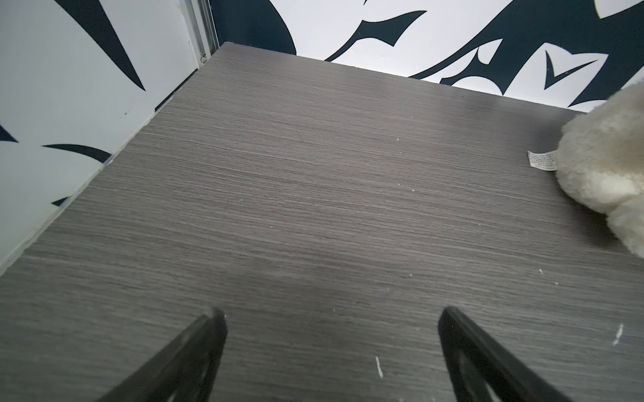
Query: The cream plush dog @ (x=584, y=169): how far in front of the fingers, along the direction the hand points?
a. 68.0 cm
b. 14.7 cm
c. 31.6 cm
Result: b. 14.7 cm
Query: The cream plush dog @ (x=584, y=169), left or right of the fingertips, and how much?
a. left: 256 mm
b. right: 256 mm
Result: b. right: 256 mm
